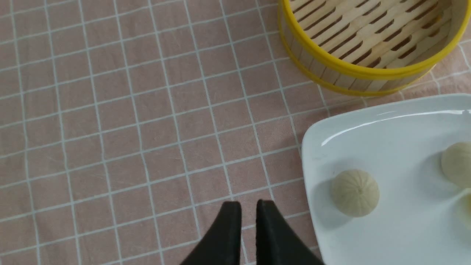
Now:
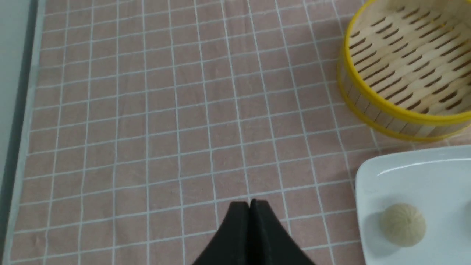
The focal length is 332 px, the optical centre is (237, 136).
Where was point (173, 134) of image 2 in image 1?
[90, 108]
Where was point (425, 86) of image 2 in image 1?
[376, 32]
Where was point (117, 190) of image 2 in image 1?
[32, 180]
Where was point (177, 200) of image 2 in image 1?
[104, 186]
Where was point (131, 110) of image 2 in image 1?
[37, 82]
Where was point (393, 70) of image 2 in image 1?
[339, 16]
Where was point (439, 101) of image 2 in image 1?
[391, 49]
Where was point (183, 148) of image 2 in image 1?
[105, 124]
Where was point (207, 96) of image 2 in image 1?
[128, 59]
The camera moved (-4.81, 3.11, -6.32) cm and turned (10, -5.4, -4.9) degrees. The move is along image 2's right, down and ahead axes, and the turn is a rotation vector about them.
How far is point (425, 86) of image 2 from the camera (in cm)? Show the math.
Same point in image 1: (376, 32)
Lens distortion: small
Corrected for the turn = (376, 32) rotated by (-10, 5.4, 4.9) degrees = (415, 103)
Parallax in y = 103 - 86 = 17 px
Pixels from centre = 103 - 136 = -33 px
Depth = (focal length * move down - pixels from centre * move ahead) / parallax = (332 * 3.11 - (-33) * (-6.32)) / 17 = (1032.52 - 208.56) / 17 = 823.96 / 17 = 48.5 cm
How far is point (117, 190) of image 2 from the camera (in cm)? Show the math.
Same point in image 1: (32, 180)
Lens distortion: small
Corrected for the turn = (32, 180) rotated by (-10, 5.4, 4.9) degrees = (62, 221)
Parallax in x = 62 - 117 = -55 px
Pixels from centre = 62 - 237 = -175 px
Depth = (focal length * move right - pixels from centre * move ahead) / parallax = (332 * (-4.81) - (-175) * (-6.32)) / (-55) = (-1596.92 - 1106) / (-55) = -2702.92 / (-55) = 49.1 cm
